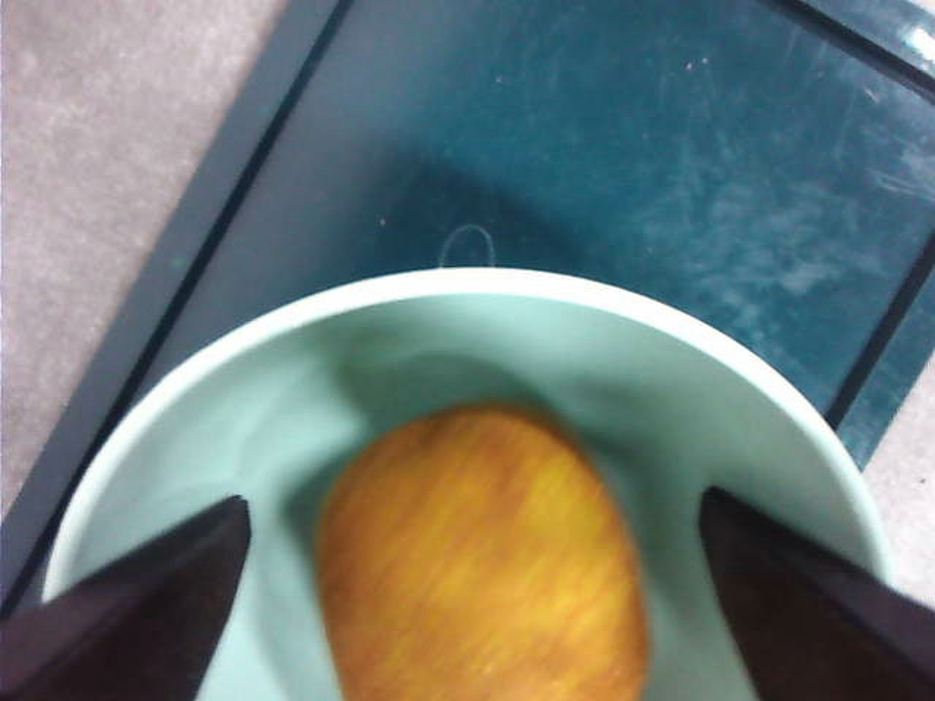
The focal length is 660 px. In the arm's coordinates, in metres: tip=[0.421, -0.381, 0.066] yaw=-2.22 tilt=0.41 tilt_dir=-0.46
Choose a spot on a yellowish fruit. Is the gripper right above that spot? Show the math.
Yellowish fruit: pixel (482, 561)
Where the gripper would land: (483, 510)
Error right in the image ≈ 0.000 m
Error up in the image ≈ -0.005 m
Image right, in the arm's axes = (cos(yaw), sin(yaw)) = (cos(-2.22), sin(-2.22)) = (-0.605, -0.797)
Image up, in the arm's axes = (-sin(yaw), cos(yaw)) = (0.797, -0.605)
Move = error right * image right + error up * image up = 0.000 * (-0.605, -0.797) + (-0.005) * (0.797, -0.605) = (-0.004, 0.003) m
Goal = tip + move = (0.421, -0.381) + (-0.004, 0.003) = (0.417, -0.378) m
Length of the move = sqrt((-0.004)^2 + 0.003^2) = 0.005 m
Lined up (within 0.02 m)? 0.005 < 0.02, so yes
